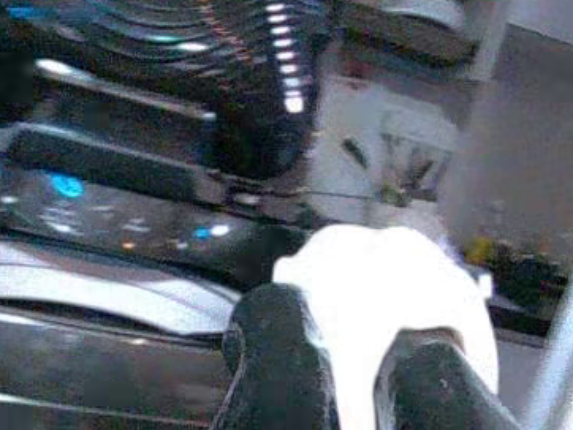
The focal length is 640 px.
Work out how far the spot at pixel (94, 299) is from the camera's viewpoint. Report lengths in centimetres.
approx. 82.9 cm
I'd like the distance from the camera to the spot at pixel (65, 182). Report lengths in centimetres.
approx. 79.0 cm
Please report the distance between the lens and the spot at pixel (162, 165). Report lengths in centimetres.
approx. 80.2 cm
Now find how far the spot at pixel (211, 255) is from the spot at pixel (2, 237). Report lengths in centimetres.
approx. 25.9 cm
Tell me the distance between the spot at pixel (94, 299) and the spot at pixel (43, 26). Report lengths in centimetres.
approx. 33.5 cm
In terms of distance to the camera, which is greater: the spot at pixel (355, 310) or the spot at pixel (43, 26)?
the spot at pixel (43, 26)
